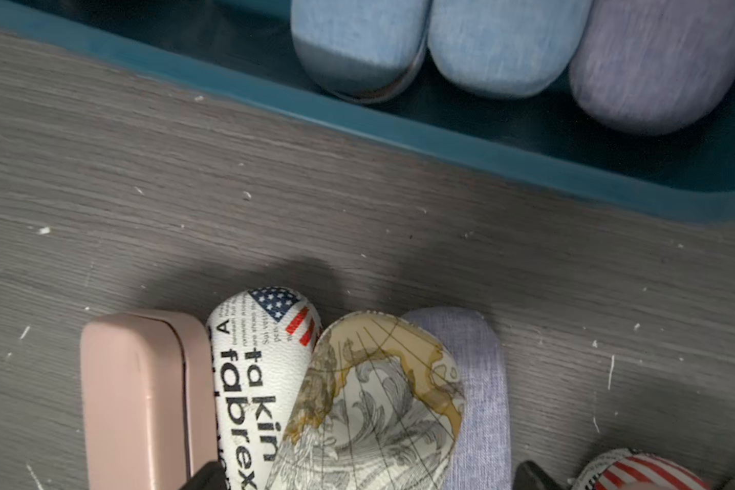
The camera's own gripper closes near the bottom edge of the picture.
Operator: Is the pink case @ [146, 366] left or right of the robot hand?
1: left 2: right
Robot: 1
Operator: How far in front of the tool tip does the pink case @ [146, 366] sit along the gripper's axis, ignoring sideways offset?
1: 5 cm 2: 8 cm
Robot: 1
